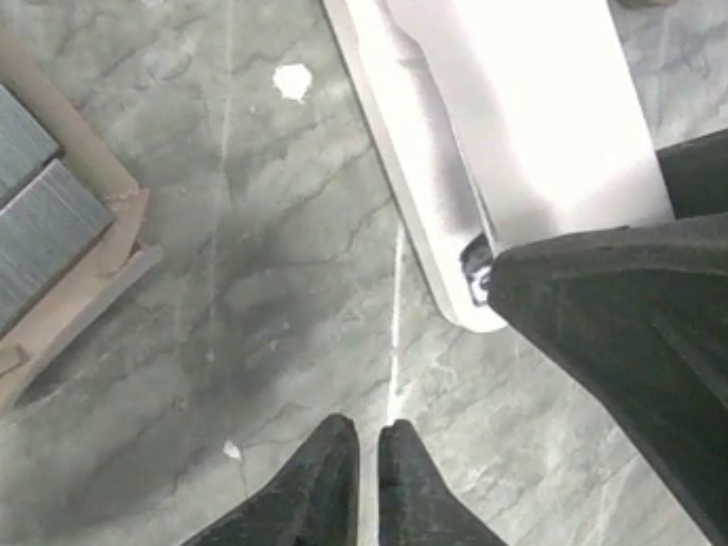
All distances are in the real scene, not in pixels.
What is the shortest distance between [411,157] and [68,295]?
70mm

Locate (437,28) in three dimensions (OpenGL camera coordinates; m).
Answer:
(0.011, 0.037, -0.143)

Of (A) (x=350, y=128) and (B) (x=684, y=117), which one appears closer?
(A) (x=350, y=128)

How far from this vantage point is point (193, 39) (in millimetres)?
156

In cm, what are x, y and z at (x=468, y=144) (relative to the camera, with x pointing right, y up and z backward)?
(1.7, 2.1, -15.2)

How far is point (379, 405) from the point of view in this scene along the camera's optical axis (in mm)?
189

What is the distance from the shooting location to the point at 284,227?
17.1 centimetres

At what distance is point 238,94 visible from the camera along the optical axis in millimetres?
161

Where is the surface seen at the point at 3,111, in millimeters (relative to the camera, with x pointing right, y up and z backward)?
(-52, 23, -134)

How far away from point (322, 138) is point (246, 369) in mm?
45

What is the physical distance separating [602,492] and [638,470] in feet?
0.048

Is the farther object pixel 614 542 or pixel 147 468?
pixel 614 542

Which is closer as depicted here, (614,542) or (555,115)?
(555,115)

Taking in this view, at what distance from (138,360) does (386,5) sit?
7.5cm

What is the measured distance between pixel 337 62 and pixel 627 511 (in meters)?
0.147

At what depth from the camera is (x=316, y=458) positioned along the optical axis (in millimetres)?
119

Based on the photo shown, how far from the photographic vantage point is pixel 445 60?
0.145 metres

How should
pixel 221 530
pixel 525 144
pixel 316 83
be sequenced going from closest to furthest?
pixel 221 530 < pixel 525 144 < pixel 316 83

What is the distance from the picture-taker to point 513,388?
211 mm

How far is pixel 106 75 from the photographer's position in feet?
0.488

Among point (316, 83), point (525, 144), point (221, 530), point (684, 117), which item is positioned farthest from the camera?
point (684, 117)

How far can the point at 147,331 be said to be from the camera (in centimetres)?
15.8

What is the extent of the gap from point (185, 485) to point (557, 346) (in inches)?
2.83
